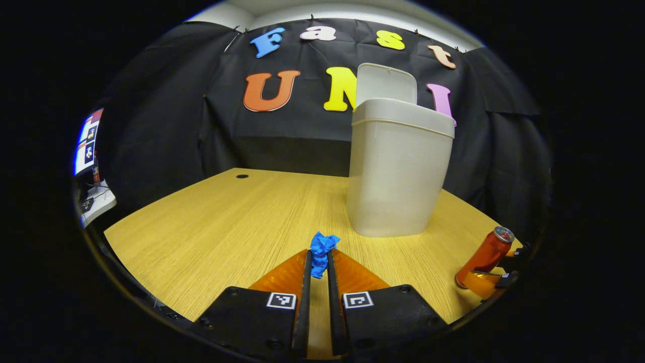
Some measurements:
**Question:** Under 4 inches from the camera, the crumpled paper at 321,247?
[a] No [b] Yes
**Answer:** a

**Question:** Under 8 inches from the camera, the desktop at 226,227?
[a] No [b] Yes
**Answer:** a

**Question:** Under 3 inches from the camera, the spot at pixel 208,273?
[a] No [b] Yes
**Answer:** a

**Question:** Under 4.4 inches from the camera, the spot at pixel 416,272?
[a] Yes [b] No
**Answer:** b

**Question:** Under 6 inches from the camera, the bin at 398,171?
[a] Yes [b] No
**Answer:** b

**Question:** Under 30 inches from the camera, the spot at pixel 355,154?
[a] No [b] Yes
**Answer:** b

